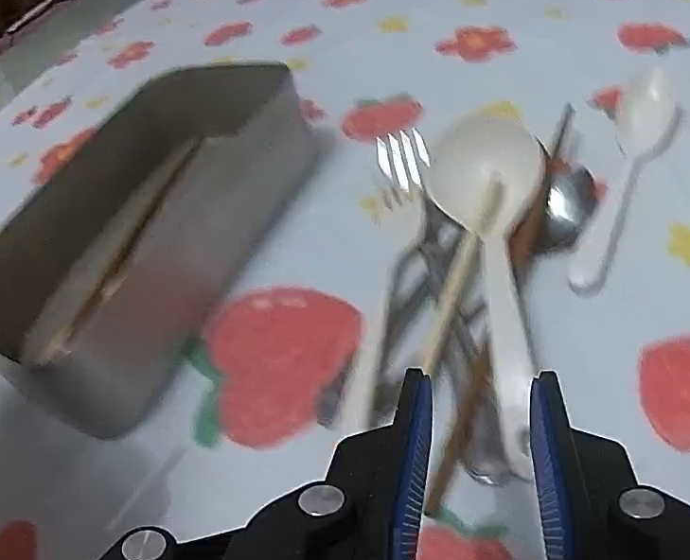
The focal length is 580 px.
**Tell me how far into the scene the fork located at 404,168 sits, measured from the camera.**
Around 0.301 m.

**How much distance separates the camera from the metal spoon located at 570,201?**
Around 0.231 m.

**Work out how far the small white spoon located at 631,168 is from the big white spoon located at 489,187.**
Around 0.075 m.

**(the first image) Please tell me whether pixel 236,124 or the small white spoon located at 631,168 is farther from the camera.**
Pixel 236,124.

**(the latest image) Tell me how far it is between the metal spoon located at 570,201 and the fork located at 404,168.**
Around 0.098 m.

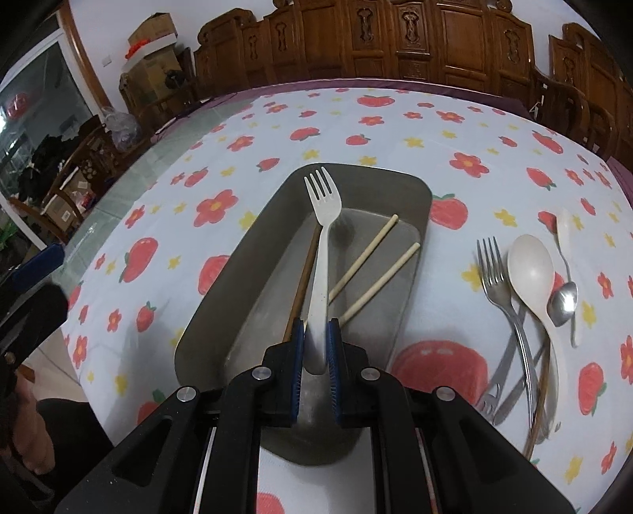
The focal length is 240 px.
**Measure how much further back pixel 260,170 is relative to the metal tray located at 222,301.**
Around 0.161 m.

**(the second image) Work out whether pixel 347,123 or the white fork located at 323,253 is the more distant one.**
Pixel 347,123.

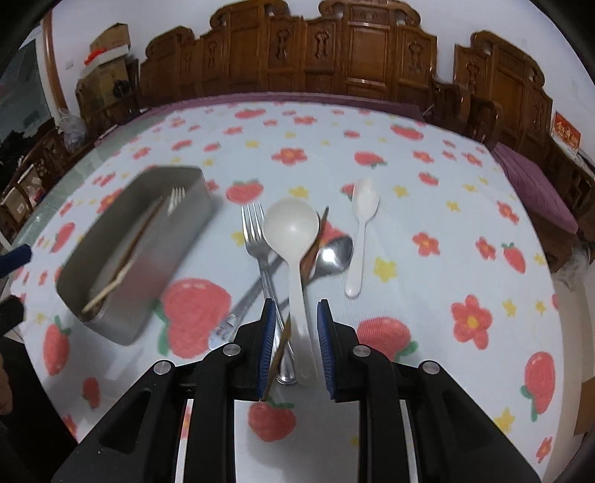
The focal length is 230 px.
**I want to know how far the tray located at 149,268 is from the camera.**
Around 0.177 m.

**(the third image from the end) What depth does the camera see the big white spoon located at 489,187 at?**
Around 0.253 m.

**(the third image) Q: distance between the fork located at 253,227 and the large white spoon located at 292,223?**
Around 0.050 m.

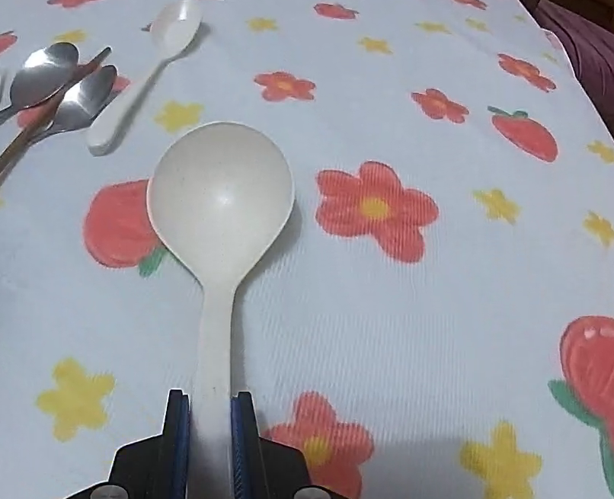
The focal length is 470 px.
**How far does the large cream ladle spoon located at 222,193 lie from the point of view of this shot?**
Around 0.169 m.

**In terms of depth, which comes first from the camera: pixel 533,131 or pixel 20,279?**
Pixel 20,279.

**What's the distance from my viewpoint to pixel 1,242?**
Around 0.161 m.

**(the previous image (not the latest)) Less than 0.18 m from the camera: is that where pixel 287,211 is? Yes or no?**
No.

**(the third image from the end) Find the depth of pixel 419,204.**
Around 0.182 m.

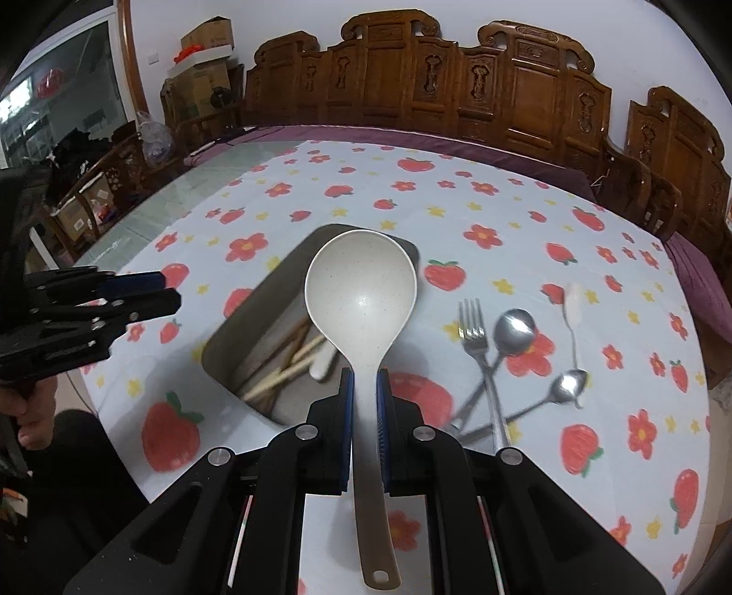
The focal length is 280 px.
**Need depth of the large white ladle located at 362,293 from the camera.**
Around 0.136 m.

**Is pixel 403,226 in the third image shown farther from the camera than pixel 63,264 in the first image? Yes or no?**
No.

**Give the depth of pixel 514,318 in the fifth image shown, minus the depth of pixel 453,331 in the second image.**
0.091 m.

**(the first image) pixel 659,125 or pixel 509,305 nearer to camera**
Pixel 509,305.

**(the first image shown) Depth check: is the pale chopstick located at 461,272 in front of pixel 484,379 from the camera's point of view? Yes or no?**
No.

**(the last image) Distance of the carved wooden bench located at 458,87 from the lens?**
Around 0.904 m.

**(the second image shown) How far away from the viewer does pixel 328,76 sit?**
Around 0.984 m.

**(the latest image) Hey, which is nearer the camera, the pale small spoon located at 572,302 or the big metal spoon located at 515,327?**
The big metal spoon.

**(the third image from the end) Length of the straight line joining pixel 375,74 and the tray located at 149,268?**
Around 1.237 m.

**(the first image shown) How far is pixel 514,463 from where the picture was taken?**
Around 0.178 m.

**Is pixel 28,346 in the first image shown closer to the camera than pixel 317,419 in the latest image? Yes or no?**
No.

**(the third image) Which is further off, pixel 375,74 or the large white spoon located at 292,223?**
Pixel 375,74.

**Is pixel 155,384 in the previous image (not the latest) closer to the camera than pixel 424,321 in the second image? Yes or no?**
Yes.

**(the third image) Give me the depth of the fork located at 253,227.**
Around 0.246 m.

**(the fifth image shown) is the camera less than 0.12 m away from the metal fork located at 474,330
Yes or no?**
No.

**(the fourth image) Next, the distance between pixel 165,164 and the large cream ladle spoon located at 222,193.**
Around 0.025 m.

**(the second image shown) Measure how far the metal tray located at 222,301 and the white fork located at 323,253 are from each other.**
Around 0.080 m.

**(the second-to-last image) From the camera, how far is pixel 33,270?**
Around 0.156 m.

